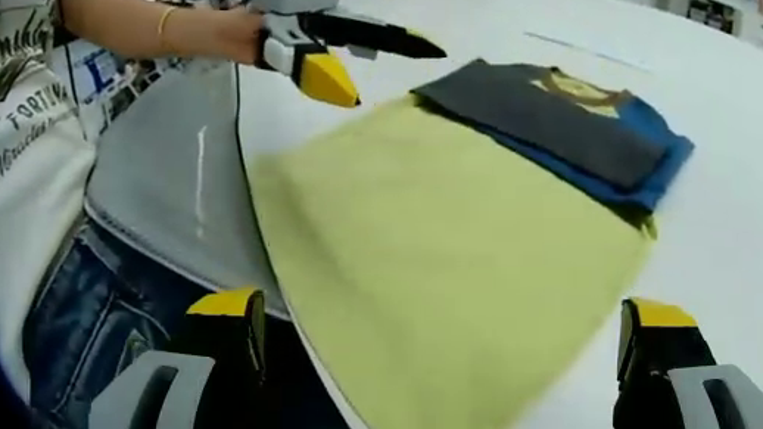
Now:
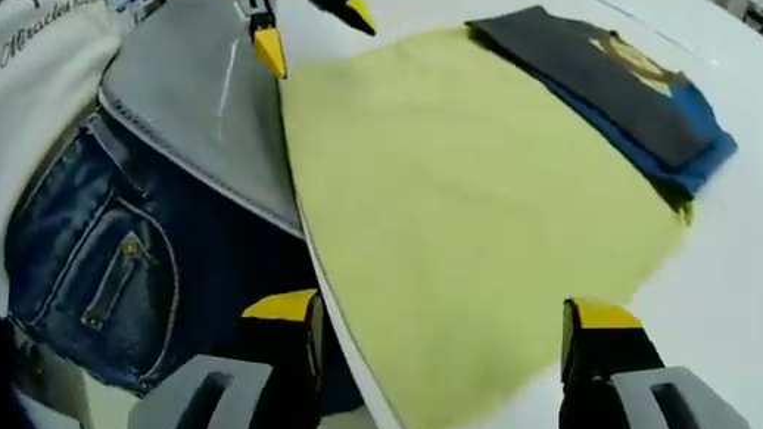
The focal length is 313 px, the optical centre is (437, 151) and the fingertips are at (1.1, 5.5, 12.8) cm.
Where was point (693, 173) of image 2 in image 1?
[650, 187]
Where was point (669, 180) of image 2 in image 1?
[626, 201]
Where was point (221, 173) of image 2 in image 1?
[206, 269]
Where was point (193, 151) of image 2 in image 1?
[177, 251]
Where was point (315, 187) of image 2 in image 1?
[294, 272]
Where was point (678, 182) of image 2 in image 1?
[635, 200]
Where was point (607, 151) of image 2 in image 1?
[561, 188]
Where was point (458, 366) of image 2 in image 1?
[450, 412]
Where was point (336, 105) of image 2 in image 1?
[302, 193]
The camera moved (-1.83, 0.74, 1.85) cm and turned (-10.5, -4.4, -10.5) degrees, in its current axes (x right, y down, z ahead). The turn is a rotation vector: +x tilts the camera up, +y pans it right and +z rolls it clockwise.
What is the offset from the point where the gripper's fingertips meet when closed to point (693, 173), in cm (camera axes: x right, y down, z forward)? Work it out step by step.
Same point in image 1: (650, 187)
Lens distortion: too large to triangulate
Depth by eye ≈ 19.8 cm
Right of the camera ≈ 21.5 cm
Down from the camera ≈ 1.8 cm
From the fingertips = (right, down, depth) - fingertips = (21.5, 1.8, 19.8) - (1.1, 5.5, 12.8) = (20.4, -3.7, 7.0) cm
If I closed now, would that point be between the fingertips? no
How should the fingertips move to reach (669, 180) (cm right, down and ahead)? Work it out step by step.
Same point in image 1: (626, 201)
Lens distortion: too large to triangulate
Depth by eye ≈ 20.2 cm
Right of the camera ≈ 18.8 cm
Down from the camera ≈ 2.3 cm
From the fingertips = (right, down, depth) - fingertips = (18.8, 2.3, 20.2) - (1.1, 5.5, 12.8) = (17.7, -3.2, 7.4) cm
If I closed now, would that point be between the fingertips? no
